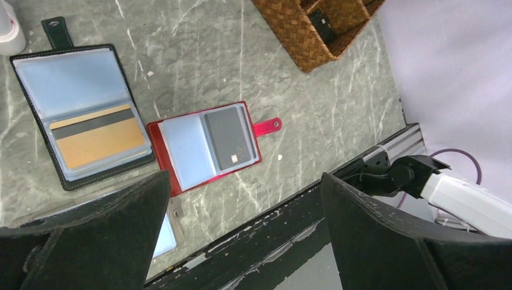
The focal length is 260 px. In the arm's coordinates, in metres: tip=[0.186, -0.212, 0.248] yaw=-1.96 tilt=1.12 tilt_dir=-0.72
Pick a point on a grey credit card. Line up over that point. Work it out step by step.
Grey credit card: pixel (224, 123)
Where the gripper would land: (152, 178)
Offset right in the picture ≈ 0.095 m
Offset up in the picture ≈ 0.083 m
Picture right, in the arm's axes = (cos(yaw), sin(yaw)) = (cos(-1.96), sin(-1.96)) = (-0.379, -0.925)
Picture up, in the arm's axes = (-sin(yaw), cos(yaw)) = (0.925, -0.379)
Move = offset right × picture right + offset up × picture up = 0.095 × (-0.379, -0.925) + 0.083 × (0.925, -0.379) = (0.041, -0.119) m
Target = tip + move = (0.186, -0.212) + (0.041, -0.119) = (0.227, -0.331) m
Distance to move = √(0.041² + (-0.119)²) = 0.126 m
Lined up already (within 0.02 m)? 0.126 ≥ 0.02, so no
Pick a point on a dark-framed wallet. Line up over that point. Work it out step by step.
Dark-framed wallet: pixel (72, 78)
Where the gripper would land: (152, 178)
Offset right in the picture ≈ -0.098 m
Offset up in the picture ≈ 0.112 m
Picture right, in the arm's axes = (cos(yaw), sin(yaw)) = (cos(-1.96), sin(-1.96)) = (-0.379, -0.925)
Picture up, in the arm's axes = (-sin(yaw), cos(yaw)) = (0.925, -0.379)
Move = offset right × picture right + offset up × picture up = -0.098 × (-0.379, -0.925) + 0.112 × (0.925, -0.379) = (0.141, 0.048) m
Target = tip + move = (0.186, -0.212) + (0.141, 0.048) = (0.327, -0.164) m
Distance to move = √(0.141² + 0.048²) = 0.149 m
Lined up already (within 0.02 m)? 0.149 ≥ 0.02, so no
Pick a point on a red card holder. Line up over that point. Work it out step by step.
Red card holder: pixel (269, 126)
Where the gripper would land: (152, 178)
Offset right in the picture ≈ 0.175 m
Offset up in the picture ≈ 0.087 m
Picture right, in the arm's axes = (cos(yaw), sin(yaw)) = (cos(-1.96), sin(-1.96)) = (-0.379, -0.925)
Picture up, in the arm's axes = (-sin(yaw), cos(yaw)) = (0.925, -0.379)
Move = offset right × picture right + offset up × picture up = 0.175 × (-0.379, -0.925) + 0.087 × (0.925, -0.379) = (0.014, -0.195) m
Target = tip + move = (0.186, -0.212) + (0.014, -0.195) = (0.200, -0.407) m
Distance to move = √(0.014² + (-0.195)²) = 0.196 m
Lined up already (within 0.02 m)? 0.196 ≥ 0.02, so no
